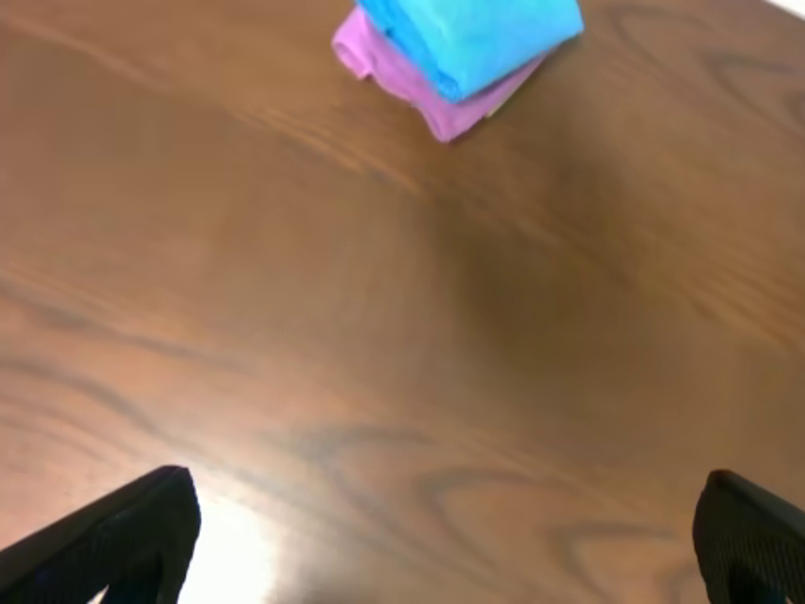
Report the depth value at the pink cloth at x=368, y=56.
42.5 cm
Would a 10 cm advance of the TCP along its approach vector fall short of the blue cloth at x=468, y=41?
yep
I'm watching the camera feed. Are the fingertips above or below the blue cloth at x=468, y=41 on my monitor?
below
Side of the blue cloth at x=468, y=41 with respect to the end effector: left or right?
right
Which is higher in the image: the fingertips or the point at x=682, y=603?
the fingertips
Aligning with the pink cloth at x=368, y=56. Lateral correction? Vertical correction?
left: 5.8 cm and up: 5.9 cm
